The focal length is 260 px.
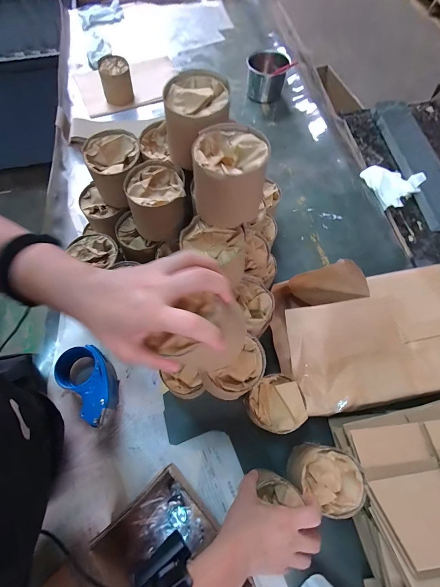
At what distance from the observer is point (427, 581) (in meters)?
0.295

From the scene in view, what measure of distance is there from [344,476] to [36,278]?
49.0 cm

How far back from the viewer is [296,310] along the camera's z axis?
0.456 meters

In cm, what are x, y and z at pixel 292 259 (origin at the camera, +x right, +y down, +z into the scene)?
(16.9, -7.3, 66.2)

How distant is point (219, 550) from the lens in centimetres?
27.3

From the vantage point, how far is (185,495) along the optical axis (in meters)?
0.400

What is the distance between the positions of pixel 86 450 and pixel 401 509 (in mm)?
557

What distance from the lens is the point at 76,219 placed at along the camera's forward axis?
2.213 feet

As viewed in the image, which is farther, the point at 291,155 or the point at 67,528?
the point at 291,155

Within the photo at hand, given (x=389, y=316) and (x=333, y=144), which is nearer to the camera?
(x=389, y=316)

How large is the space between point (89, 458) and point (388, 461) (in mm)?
492

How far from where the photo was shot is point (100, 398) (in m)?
0.422

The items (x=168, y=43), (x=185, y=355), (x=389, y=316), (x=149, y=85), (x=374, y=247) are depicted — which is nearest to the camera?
(x=185, y=355)

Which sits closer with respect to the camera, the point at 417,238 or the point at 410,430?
the point at 410,430

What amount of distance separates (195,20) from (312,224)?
110.5 cm

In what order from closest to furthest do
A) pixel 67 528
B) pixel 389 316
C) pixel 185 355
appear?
pixel 185 355 < pixel 67 528 < pixel 389 316

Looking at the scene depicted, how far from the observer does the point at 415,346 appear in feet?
1.691

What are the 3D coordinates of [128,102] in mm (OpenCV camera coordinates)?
(-298, -592, 873)

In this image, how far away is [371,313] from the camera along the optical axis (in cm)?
52.6

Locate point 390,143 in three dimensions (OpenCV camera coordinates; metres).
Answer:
(0.473, -0.409, 0.841)

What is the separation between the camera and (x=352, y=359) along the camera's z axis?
0.495 metres

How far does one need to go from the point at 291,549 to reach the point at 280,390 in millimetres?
199

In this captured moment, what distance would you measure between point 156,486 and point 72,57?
1.297 metres
